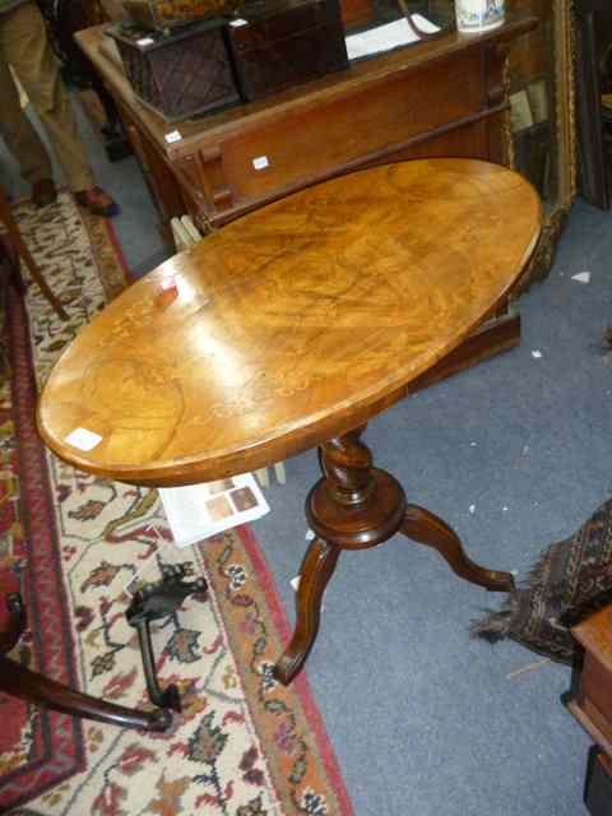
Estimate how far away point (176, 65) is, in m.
1.499
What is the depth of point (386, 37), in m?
1.719
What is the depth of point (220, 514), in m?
1.979
